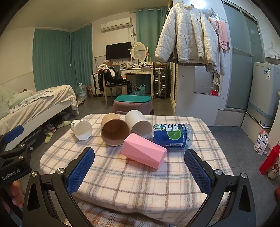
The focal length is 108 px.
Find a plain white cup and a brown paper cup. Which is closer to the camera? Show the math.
Plain white cup: pixel (138, 125), depth ~ 32.0 cm
Brown paper cup: pixel (115, 131), depth ~ 37.0 cm
Comparison: 32.0 < 37.0
Answer: plain white cup
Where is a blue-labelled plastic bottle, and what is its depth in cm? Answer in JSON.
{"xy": [172, 135], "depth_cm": 26.9}
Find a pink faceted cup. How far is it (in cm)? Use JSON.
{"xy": [143, 152], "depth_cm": 22.7}
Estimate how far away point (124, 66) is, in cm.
245.3
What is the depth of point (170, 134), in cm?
26.9
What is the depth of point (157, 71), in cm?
215.7
